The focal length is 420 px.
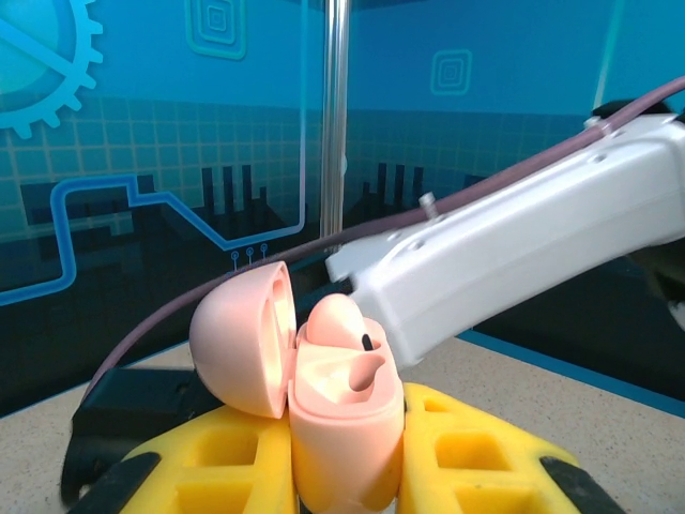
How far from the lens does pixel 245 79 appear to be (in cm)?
74.3

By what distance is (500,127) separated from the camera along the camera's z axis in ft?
2.343

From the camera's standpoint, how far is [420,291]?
0.185 metres

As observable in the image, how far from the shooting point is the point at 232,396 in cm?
6.7

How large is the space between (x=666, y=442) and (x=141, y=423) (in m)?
0.632

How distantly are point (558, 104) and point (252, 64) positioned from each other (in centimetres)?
52.2

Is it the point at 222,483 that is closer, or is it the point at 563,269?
the point at 222,483

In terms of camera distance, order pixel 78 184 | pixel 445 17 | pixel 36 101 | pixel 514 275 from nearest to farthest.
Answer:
pixel 514 275 < pixel 36 101 < pixel 78 184 < pixel 445 17

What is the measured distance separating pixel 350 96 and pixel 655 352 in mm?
722

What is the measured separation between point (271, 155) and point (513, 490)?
82.0cm

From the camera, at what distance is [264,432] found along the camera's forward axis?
6.8 cm

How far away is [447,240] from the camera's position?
0.184 m

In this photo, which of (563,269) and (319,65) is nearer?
(563,269)

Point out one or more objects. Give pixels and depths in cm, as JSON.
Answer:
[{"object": "pale pink charging case", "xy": [345, 423], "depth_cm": 6.3}]

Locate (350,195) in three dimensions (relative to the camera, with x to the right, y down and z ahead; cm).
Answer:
(1.8, -13.8, 94.8)

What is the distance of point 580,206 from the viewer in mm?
185

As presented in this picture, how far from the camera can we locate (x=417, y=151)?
82.0 centimetres

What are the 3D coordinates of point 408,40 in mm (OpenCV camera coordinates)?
(125, -409, 783)
